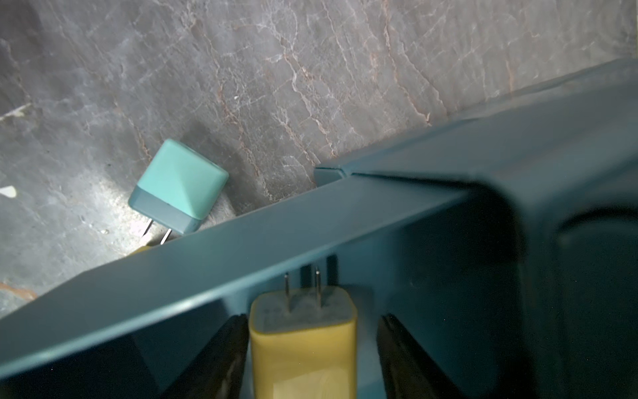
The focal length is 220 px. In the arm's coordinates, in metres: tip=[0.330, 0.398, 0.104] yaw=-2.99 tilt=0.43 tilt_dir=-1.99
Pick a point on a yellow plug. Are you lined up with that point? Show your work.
Yellow plug: at (302, 326)
Spot straight below the gripper: (313, 326)
Offset right in the picture ~ -0.007 m
Offset up in the picture ~ 0.009 m
Picture right, in the arm's axes = (cos(yaw), sin(yaw)) = (cos(-2.99), sin(-2.99)) = (-0.989, -0.151)
Picture up, in the arm's axes = (-sin(yaw), cos(yaw)) = (0.151, -0.989)
Move = offset right * picture right + offset up * picture up = -0.007 * (-0.989, -0.151) + 0.009 * (0.151, -0.989) = (0.008, -0.008) m
Goal = tip + move = (0.330, 0.398) + (0.008, -0.008) = (0.338, 0.390) m
Length of the move = sqrt(0.008**2 + (-0.008)**2) = 0.011 m
Lined up (within 0.02 m)? 0.011 < 0.02, so yes
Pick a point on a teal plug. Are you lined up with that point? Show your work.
Teal plug: at (180, 185)
Spot straight below the gripper: (313, 326)
Offset right in the picture ~ -0.068 m
Offset up in the picture ~ 0.053 m
Picture right, in the arm's axes = (cos(yaw), sin(yaw)) = (cos(-2.99), sin(-2.99)) = (-0.989, -0.151)
Picture up, in the arm's axes = (-sin(yaw), cos(yaw)) = (0.151, -0.989)
Move = offset right * picture right + offset up * picture up = -0.068 * (-0.989, -0.151) + 0.053 * (0.151, -0.989) = (0.075, -0.042) m
Goal = tip + move = (0.330, 0.398) + (0.075, -0.042) = (0.405, 0.356) m
Length of the move = sqrt(0.075**2 + (-0.042)**2) = 0.086 m
Lined up (within 0.02 m)? 0.086 >= 0.02, so no
